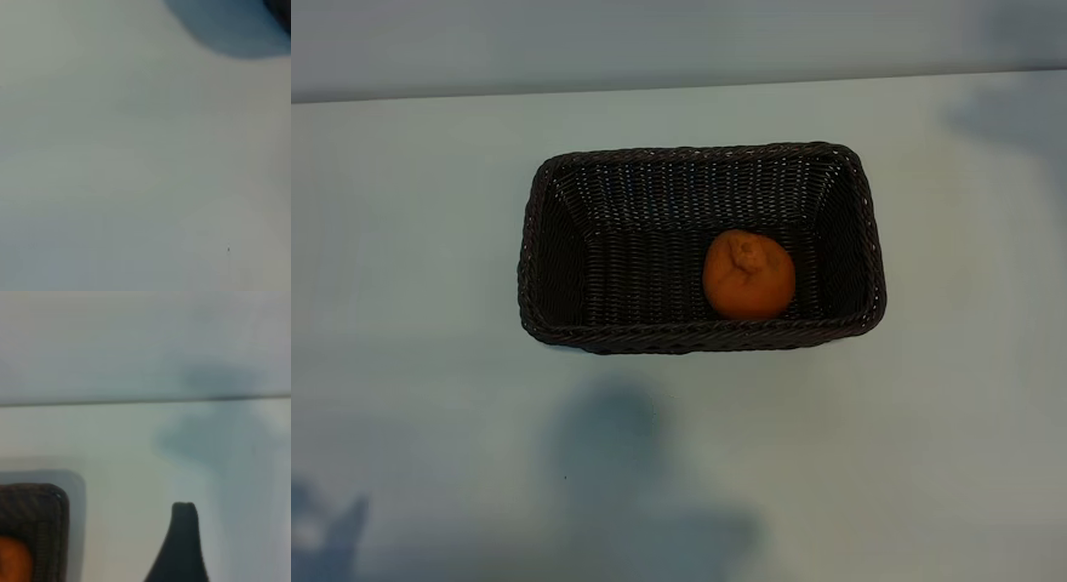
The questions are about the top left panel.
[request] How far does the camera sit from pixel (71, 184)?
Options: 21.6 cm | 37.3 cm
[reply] 37.3 cm
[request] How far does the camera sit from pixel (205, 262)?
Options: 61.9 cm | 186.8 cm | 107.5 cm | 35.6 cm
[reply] 35.6 cm
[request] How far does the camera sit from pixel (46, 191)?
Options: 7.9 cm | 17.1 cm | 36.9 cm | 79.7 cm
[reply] 36.9 cm
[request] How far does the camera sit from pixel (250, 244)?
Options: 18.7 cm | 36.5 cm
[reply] 36.5 cm
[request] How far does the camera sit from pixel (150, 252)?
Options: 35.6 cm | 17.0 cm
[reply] 35.6 cm
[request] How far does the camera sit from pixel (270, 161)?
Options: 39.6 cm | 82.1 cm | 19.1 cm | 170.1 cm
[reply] 39.6 cm
